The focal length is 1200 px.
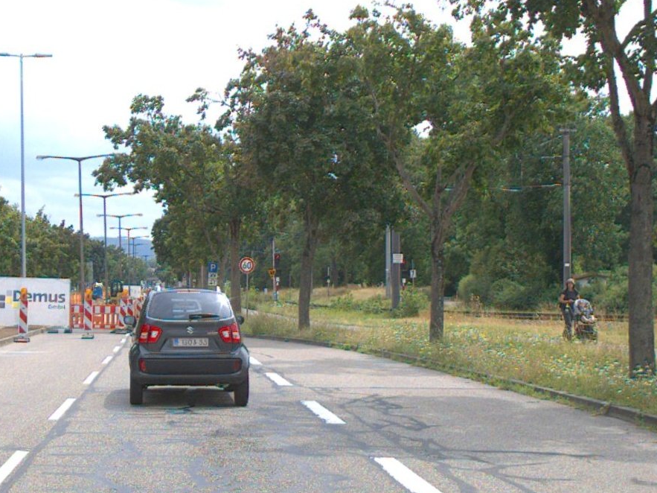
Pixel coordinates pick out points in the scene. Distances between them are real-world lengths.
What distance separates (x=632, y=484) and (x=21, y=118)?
39066 millimetres

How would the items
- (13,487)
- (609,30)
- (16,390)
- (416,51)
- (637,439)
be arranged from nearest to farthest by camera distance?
(13,487), (637,439), (609,30), (16,390), (416,51)

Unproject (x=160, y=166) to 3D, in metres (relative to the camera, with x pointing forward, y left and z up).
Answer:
(50.08, 7.03, 3.21)

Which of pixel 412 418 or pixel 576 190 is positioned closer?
pixel 412 418

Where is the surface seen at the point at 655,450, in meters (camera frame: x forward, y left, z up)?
(12.45, -3.29, -1.97)

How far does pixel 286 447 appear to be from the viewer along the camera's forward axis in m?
11.9

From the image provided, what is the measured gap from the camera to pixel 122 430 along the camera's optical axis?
1305cm

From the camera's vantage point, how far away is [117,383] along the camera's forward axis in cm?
2034

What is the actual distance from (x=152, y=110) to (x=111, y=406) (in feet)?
125

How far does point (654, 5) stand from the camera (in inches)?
735

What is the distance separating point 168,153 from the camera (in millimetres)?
49323

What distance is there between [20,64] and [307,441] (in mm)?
36479

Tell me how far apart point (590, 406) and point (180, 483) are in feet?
29.0

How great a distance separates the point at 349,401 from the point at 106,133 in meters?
37.3

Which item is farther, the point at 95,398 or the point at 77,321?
the point at 77,321

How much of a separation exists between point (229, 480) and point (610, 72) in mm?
11210

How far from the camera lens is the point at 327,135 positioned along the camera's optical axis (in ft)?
127

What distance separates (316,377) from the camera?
22226 mm

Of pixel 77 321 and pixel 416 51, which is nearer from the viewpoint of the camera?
pixel 416 51

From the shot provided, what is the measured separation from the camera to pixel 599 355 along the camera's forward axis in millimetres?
21668

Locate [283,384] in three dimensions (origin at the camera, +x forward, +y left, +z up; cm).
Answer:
(2020, 75, -222)

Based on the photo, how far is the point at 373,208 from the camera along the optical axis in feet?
134

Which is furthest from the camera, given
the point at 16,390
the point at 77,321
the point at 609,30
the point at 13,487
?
the point at 77,321
